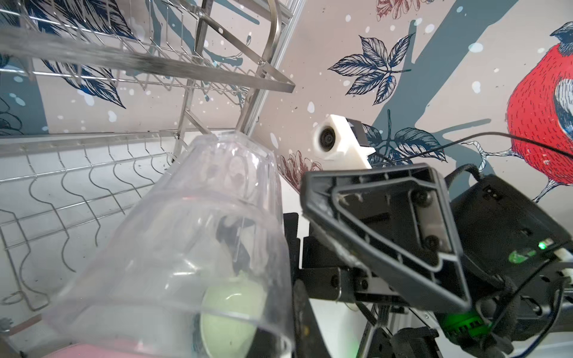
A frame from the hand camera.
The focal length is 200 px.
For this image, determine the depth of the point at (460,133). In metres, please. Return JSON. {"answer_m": 0.478}
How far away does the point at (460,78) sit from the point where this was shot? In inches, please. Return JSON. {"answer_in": 18.0}
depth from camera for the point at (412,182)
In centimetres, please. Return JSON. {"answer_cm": 10.1}
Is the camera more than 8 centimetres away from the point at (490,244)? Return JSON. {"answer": true}
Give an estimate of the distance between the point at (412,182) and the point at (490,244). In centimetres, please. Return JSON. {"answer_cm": 10.4}
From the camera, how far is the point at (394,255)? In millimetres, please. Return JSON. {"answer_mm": 83}
